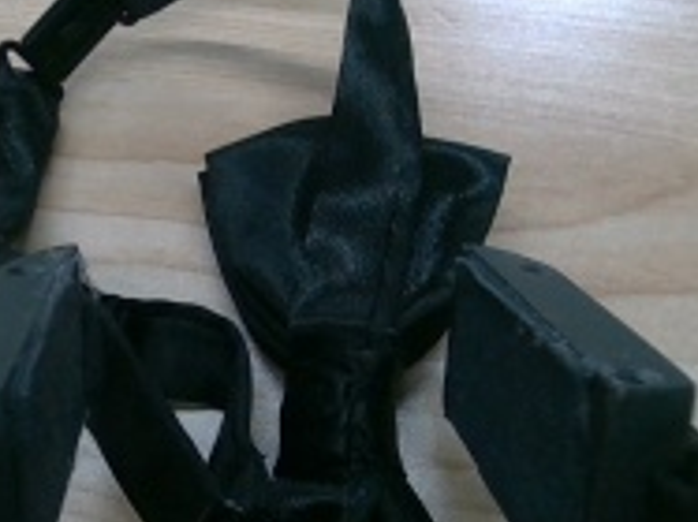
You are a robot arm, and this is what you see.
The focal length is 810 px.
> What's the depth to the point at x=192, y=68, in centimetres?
15.4 cm.
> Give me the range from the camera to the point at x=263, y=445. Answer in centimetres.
11.6 cm.
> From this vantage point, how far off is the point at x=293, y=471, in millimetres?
101 mm.
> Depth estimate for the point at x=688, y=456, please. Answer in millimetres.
75 mm.
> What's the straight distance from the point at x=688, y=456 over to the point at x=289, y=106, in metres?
0.096 m.
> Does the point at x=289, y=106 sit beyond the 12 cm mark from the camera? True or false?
True.
